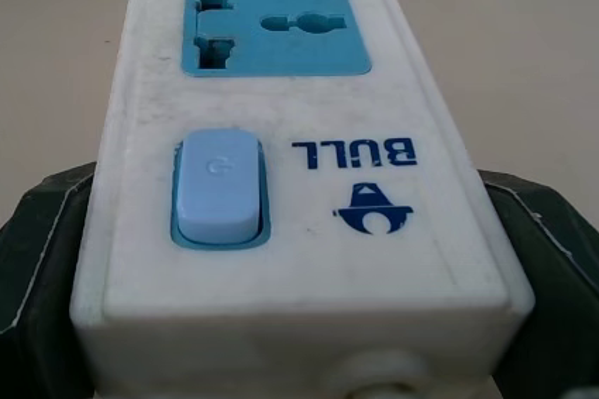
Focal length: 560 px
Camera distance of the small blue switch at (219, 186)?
It's roughly 0.071 m from the lens.
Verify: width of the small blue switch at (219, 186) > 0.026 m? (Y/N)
N.
